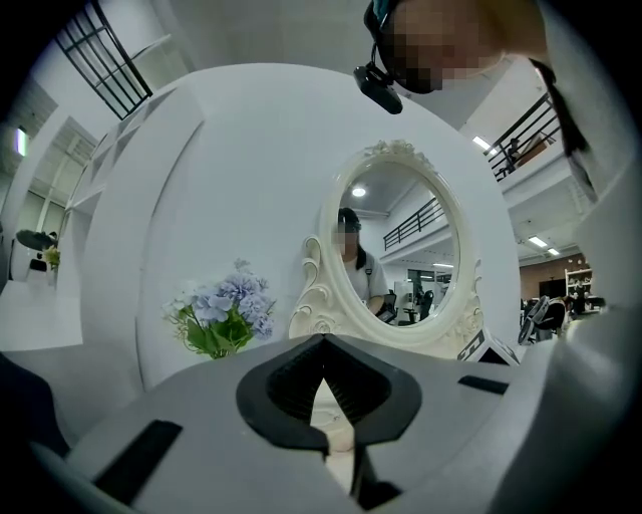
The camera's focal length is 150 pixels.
[request] Depth reading at the surface at x=400, y=126 in centimeters? Number only.
[reply] 52.8
[request] distance the surface at x=351, y=313 and the surface at x=276, y=164
[centimeters] Number only.
[reply] 53.2
[request] From the camera, how far is the surface at x=276, y=164 in centimeters? Number only.
[reply] 46.6
[request] Camera-to-surface at x=293, y=334 range in centimeters? Number only.
[reply] 34.6
[request] How far off is the surface at x=452, y=237 from whoever took this picture in centimeters? Number only.
[reply] 45.9
[request] distance camera the surface at x=197, y=304
[centimeters] Number only.
[reply] 18.2
